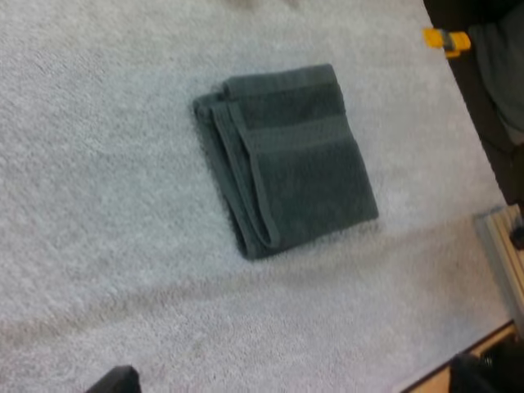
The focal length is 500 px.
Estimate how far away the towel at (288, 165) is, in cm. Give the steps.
Physical span ~ 12.6 cm
Edge pixels: (258, 75), (312, 238)
Span in pixels = sqrt((312 - 258)**2 + (238 - 75)**2) = 172 px
Distance from the camera = focal length * physical span / span in pixels = 500 * 12.6 / 172 = 36.6 cm
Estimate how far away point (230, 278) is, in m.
0.32
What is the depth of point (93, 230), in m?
0.27
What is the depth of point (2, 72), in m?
0.26
